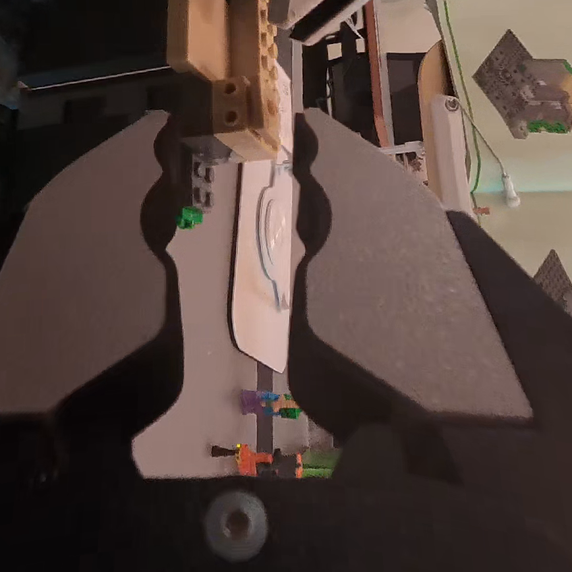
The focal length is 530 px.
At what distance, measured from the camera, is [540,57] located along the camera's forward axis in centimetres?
44.6

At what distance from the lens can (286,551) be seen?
5.6 cm

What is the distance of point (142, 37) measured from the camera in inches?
5.86

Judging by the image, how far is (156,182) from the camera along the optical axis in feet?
0.317

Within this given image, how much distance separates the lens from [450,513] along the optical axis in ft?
0.195

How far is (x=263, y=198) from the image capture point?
46.8 cm
